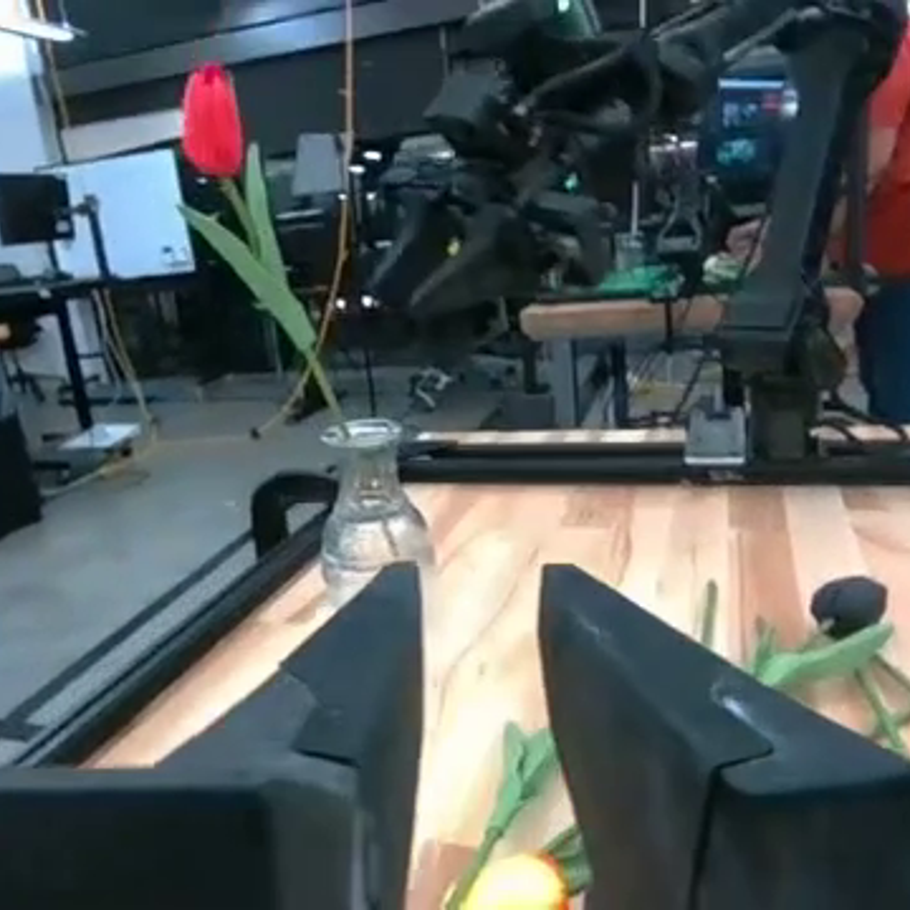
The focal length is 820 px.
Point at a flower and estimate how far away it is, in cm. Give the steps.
Location: (213, 135)
Edge pixels: (213, 64), (213, 175)
Apparent size = 175 - 64 = 111 px
True size ≈ 5.1 cm
Distance = focal length × true size / apparent size = 820 × 5.1 / 111 = 37.7 cm
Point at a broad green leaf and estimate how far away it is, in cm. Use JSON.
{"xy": [832, 661], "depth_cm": 41.0}
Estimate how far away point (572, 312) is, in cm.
206.4
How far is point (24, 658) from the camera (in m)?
2.410
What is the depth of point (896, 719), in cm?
38.6
